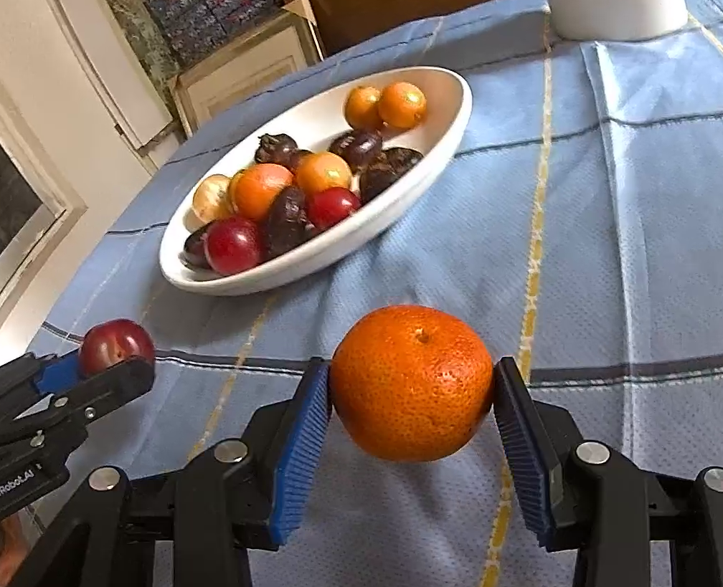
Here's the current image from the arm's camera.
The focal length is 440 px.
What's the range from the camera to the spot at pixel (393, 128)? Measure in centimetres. The camera is 32.6 centimetres from the spot at pixel (393, 128).
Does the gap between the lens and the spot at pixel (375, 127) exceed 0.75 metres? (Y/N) N
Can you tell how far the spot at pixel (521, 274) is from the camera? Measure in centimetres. Maybe 18.6 centimetres.
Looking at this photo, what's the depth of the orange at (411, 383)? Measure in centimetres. Looks like 10.7 centimetres.
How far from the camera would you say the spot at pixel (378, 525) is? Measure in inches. Estimated at 5.6 inches.
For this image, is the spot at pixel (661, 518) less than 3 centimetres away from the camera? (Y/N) N
